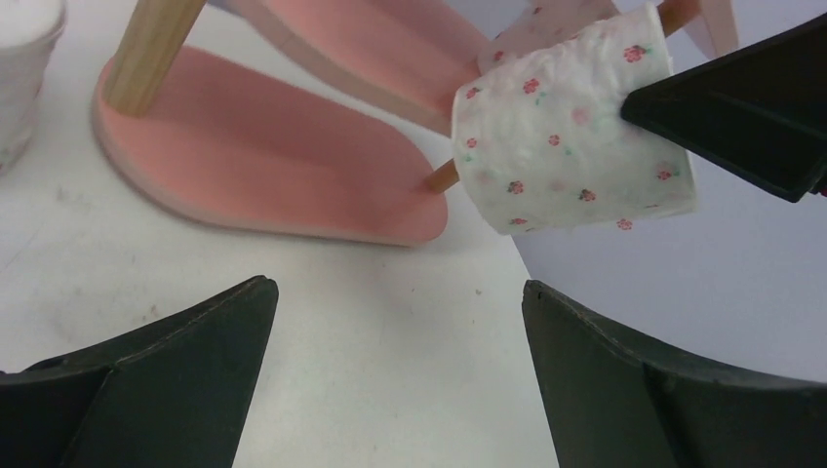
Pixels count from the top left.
- Along the gripper's pointing direction, how far is the fingertip plane from the light wooden post at <162, 19> (inches)? Roughly is fine. Write numbers in words.
- Seven inches.
- gripper has to go right for the light wooden post at <162, 19>?
- No.
